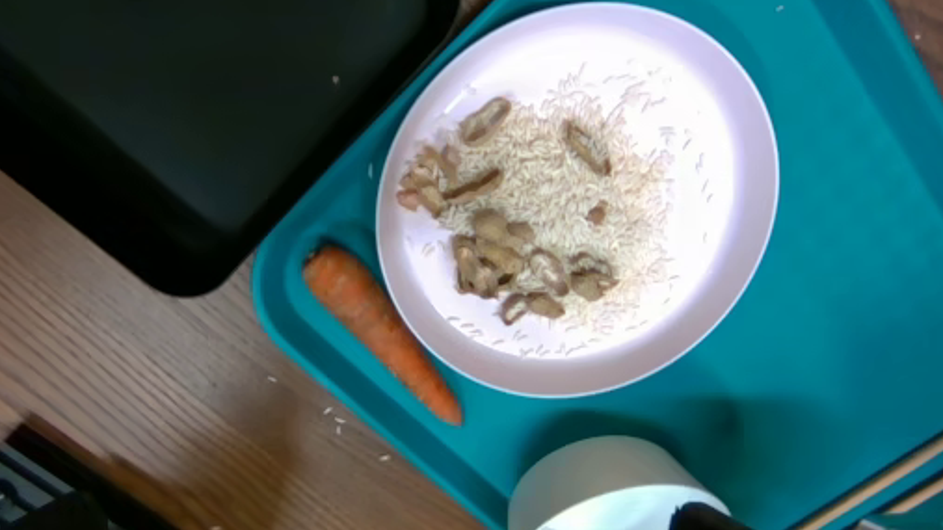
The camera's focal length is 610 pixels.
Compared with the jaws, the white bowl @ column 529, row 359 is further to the right in the image.
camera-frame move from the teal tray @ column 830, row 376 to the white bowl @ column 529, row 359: 17.4 centimeters left, 1.1 centimeters up and 1.4 centimeters back
